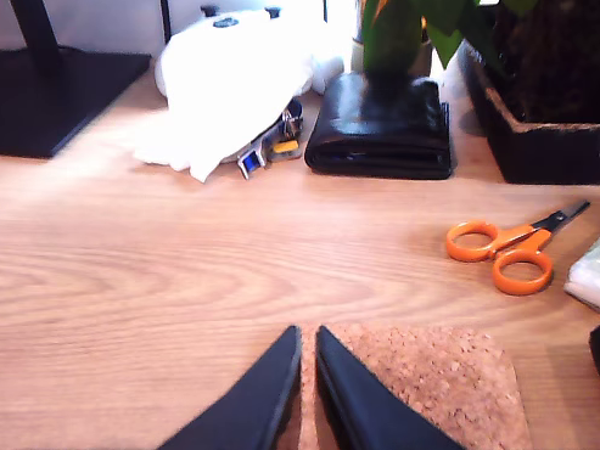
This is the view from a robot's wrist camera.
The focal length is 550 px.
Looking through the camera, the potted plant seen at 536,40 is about 35.7 cm away.
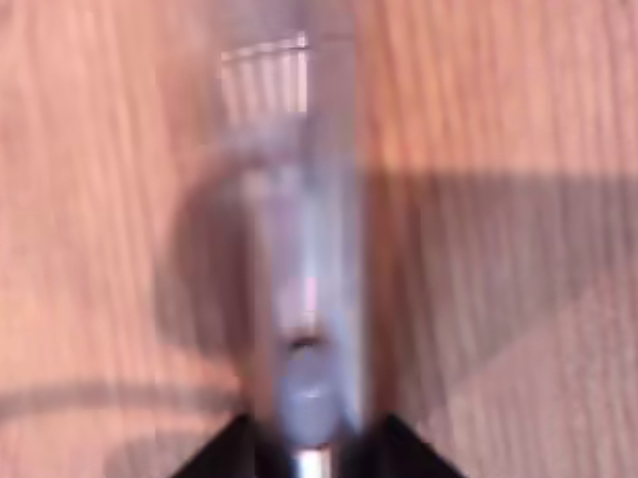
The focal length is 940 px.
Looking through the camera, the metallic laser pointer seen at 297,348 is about 11.9 cm away.
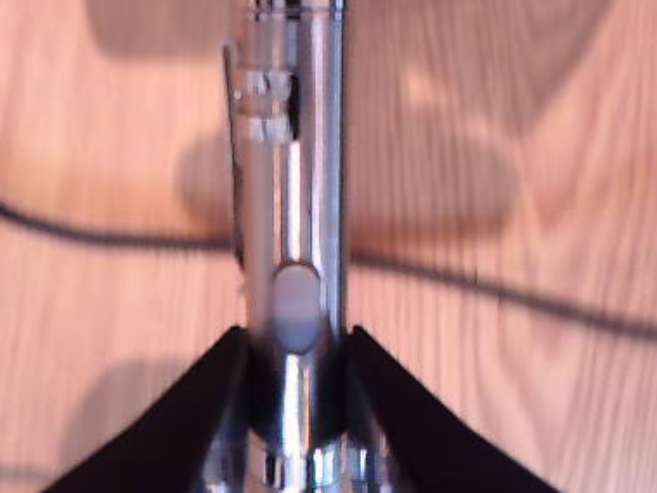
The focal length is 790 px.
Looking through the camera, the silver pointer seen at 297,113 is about 10.8 cm away.
